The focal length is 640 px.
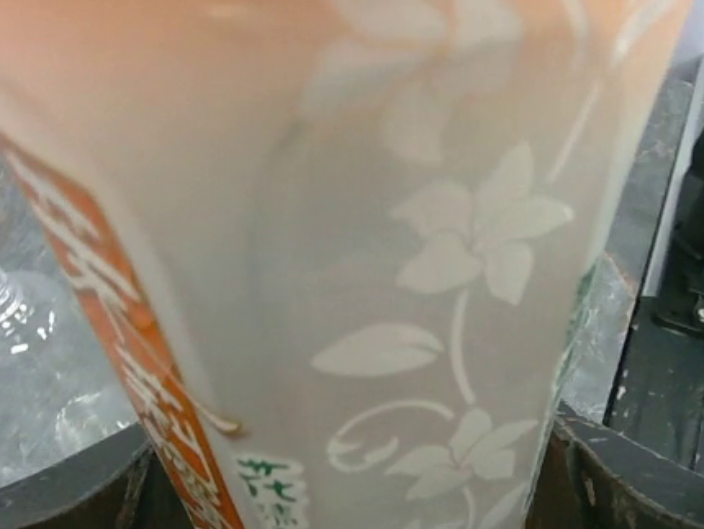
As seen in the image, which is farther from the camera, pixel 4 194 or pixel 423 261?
pixel 4 194

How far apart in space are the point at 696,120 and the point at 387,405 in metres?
0.72

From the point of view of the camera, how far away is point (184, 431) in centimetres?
6.9

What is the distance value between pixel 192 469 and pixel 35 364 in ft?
1.09

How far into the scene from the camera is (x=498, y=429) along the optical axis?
69 millimetres

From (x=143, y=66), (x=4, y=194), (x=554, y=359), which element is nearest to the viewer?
(x=143, y=66)

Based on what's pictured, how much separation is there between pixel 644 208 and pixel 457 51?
60.6cm

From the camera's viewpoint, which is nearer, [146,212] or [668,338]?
[146,212]

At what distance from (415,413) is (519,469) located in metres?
0.02

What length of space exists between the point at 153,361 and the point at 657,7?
52 millimetres

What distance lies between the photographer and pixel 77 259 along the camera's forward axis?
0.184 feet

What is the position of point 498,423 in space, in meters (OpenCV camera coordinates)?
(0.016, 0.017, 0.068)

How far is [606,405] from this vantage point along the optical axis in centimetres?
46.2

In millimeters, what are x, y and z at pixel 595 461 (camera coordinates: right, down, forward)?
(35, 28, 90)

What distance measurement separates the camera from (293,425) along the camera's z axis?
62 mm

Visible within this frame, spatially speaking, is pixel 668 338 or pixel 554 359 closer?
pixel 554 359

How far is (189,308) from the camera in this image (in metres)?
0.06

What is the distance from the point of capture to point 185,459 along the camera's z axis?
7.4 centimetres

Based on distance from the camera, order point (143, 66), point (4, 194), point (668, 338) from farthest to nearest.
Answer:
point (4, 194) → point (668, 338) → point (143, 66)

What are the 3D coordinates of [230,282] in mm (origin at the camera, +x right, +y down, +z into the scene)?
(-10, 2, 52)

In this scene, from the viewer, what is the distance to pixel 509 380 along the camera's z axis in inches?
2.55

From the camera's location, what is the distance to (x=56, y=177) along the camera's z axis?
50mm
